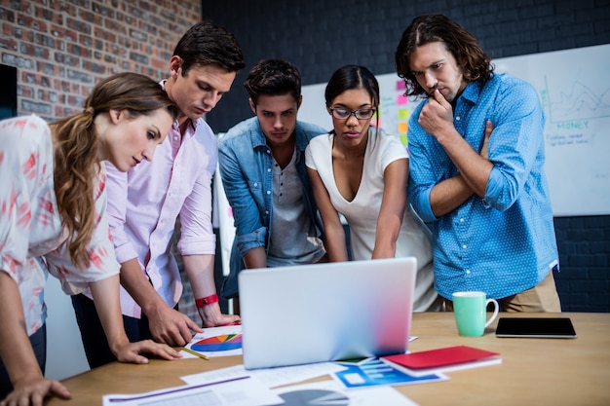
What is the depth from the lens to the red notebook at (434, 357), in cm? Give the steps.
Opposite edges: (383, 357), (498, 354)
Real size parallel to the image plane ≈ 23.2 cm
Size in the image = √((498 − 383)² + (357 − 354)²) = 115 px
Focal length ≈ 560 px
Depth = focal length × real size / size in the image = 560 × 23.2 / 115 = 113.0 cm
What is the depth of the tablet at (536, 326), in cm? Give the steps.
Opposite edges: (496, 328), (574, 329)
Real size parallel to the image plane ≈ 19.1 cm
Size in the image = √((574 − 496)² + (329 − 328)²) = 78 px
Depth = focal length × real size / size in the image = 560 × 19.1 / 78 = 137.1 cm
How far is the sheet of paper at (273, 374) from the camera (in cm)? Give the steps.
Opposite edges: (182, 376), (336, 371)
Real size parallel to the image plane ≈ 30.8 cm
Size in the image = √((336 − 182)² + (376 − 371)²) = 154 px
Depth = focal length × real size / size in the image = 560 × 30.8 / 154 = 112.0 cm
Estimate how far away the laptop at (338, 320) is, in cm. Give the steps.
Opposite edges: (242, 320), (413, 305)
Real size parallel to the image plane ≈ 34.1 cm
Size in the image = √((413 − 242)² + (320 − 305)²) = 172 px
Depth = focal length × real size / size in the image = 560 × 34.1 / 172 = 111.0 cm
